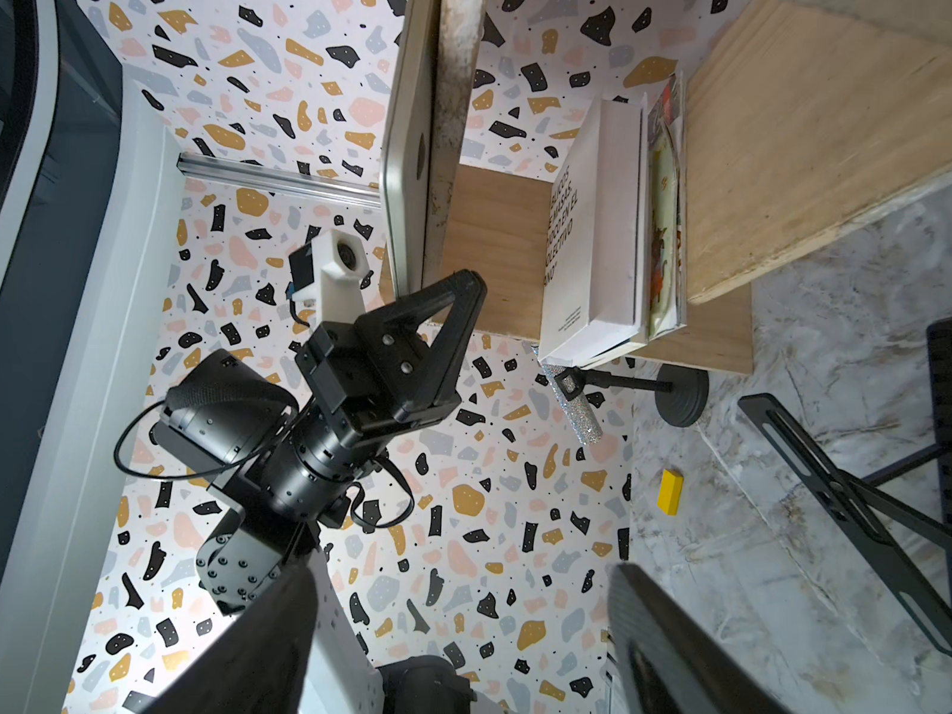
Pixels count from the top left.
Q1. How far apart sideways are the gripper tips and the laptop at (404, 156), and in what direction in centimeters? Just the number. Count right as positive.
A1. -2.4

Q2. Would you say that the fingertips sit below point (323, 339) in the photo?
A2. yes

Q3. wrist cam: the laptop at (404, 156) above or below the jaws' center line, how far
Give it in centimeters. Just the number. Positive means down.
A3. -8.3

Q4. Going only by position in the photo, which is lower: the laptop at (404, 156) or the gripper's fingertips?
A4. the gripper's fingertips

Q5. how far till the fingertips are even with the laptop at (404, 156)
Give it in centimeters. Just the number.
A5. 10.6

